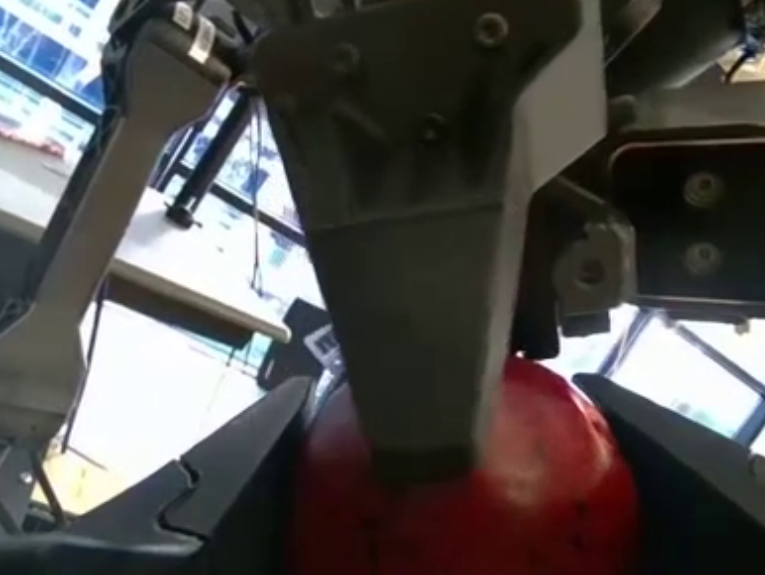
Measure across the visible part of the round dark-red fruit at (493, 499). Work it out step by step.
Physical span ~ 4.2 cm
Edge pixels: (296, 499), (637, 499)
Span in the image = 637 - 296 = 341 px
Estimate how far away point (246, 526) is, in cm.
6.8
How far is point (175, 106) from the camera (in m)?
0.422
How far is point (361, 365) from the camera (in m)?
0.074
